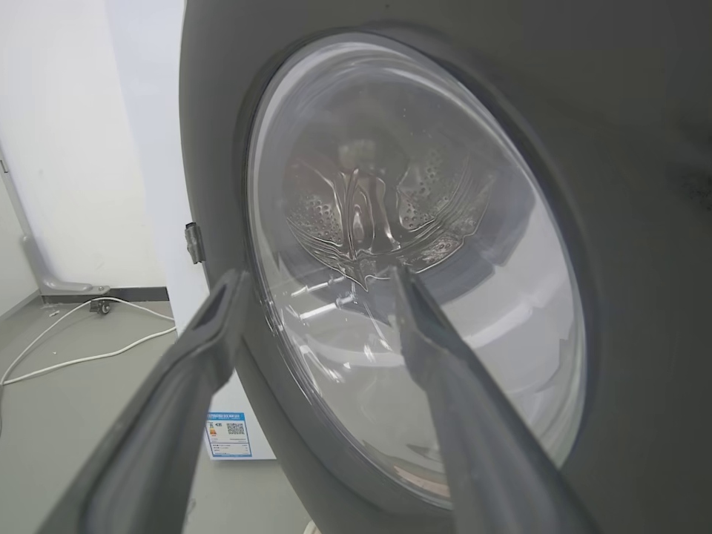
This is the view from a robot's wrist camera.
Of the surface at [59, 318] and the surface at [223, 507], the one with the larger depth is the surface at [59, 318].
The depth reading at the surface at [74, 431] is 705 mm.
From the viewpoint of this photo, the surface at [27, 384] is 810 mm away.
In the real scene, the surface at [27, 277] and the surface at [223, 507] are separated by 960 mm, point to point.
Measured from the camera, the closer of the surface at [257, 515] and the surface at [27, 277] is the surface at [257, 515].
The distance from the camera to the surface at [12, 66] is 792 mm.
